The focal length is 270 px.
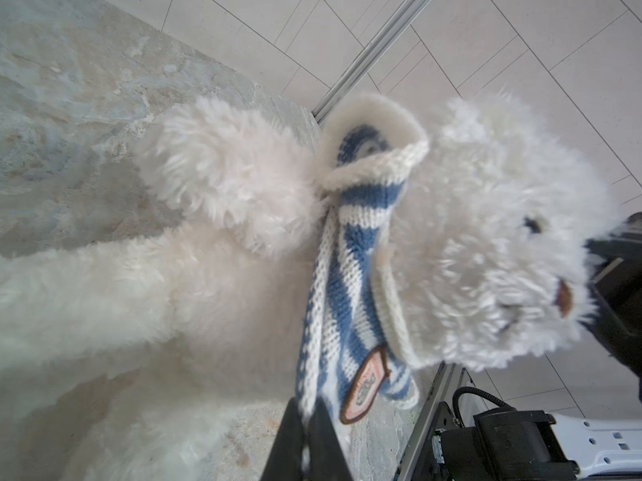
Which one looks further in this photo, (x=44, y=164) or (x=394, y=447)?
(x=394, y=447)

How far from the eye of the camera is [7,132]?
0.685ft

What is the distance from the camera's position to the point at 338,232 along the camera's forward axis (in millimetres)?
97

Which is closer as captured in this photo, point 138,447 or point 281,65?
point 138,447

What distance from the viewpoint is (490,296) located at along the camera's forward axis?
0.10m

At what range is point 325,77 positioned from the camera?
75.2 centimetres

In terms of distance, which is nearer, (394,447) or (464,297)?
(464,297)

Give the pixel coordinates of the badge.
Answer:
(366,385)

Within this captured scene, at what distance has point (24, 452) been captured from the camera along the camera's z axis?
13.4 centimetres

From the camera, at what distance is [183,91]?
40.7 centimetres

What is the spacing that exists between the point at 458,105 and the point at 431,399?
517 mm

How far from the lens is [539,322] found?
4.03 inches

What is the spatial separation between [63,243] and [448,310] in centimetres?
26.8

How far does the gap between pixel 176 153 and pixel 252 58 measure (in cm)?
61.9

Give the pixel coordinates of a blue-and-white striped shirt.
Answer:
(349, 257)

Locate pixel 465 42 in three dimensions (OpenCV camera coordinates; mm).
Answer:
(324, -418, 658)

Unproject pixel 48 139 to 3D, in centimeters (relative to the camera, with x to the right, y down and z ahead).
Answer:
(-24.3, -8.4, 22.9)

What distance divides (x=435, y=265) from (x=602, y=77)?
0.71m

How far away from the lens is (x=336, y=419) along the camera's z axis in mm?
93
